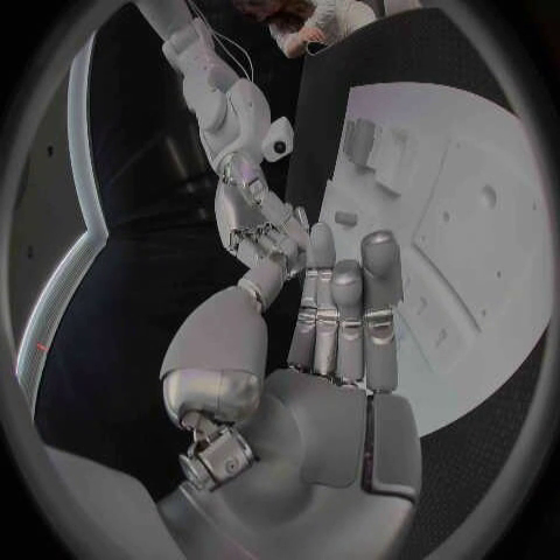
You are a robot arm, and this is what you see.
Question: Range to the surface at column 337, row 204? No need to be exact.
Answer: 28 centimetres

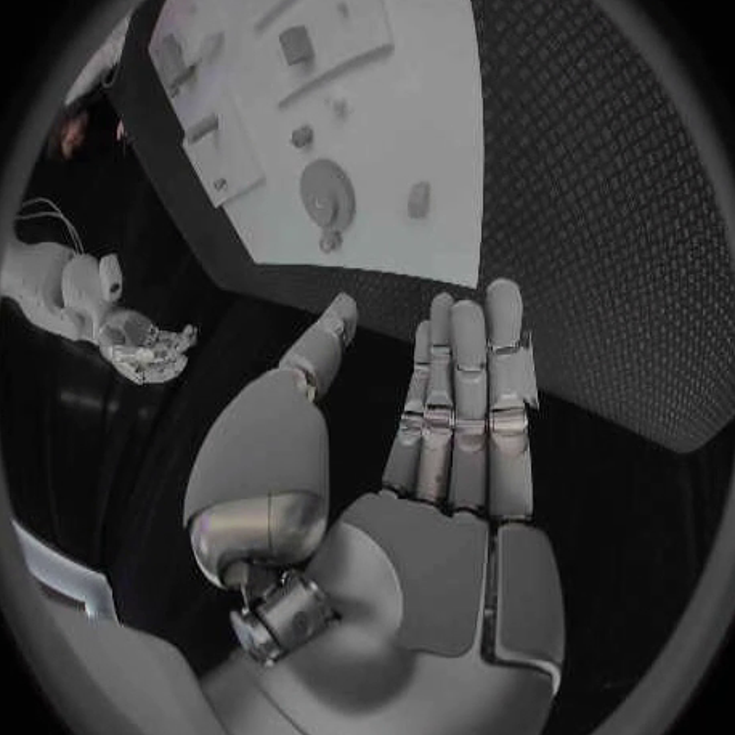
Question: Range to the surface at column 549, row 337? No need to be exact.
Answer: 17 centimetres

